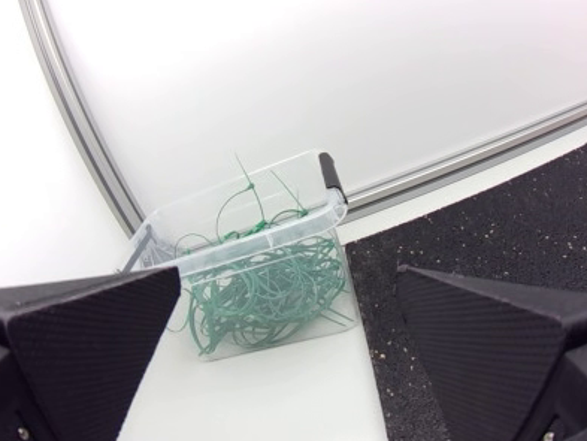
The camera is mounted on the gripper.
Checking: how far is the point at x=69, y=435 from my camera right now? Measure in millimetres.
42 mm

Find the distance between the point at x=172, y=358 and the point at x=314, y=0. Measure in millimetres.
602 mm

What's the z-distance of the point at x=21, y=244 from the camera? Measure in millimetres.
358 mm

